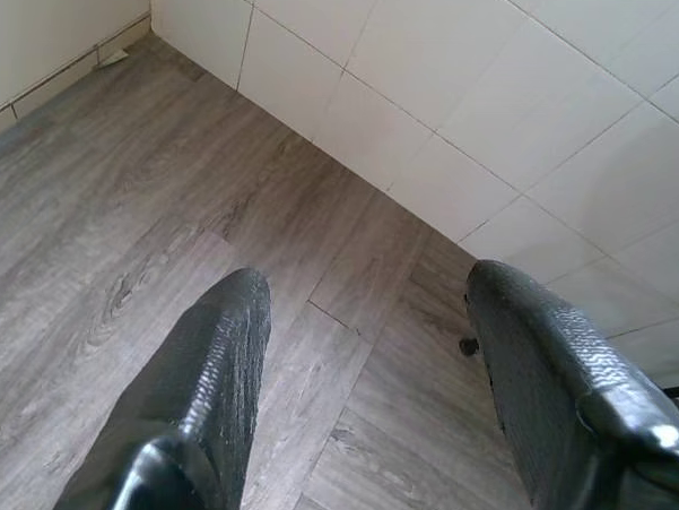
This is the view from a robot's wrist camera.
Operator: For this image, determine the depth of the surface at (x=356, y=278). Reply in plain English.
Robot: 35.4 in.
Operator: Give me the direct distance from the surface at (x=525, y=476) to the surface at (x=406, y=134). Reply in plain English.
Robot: It's about 32.8 in.
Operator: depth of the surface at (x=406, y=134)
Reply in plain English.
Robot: Maybe 33.9 in.
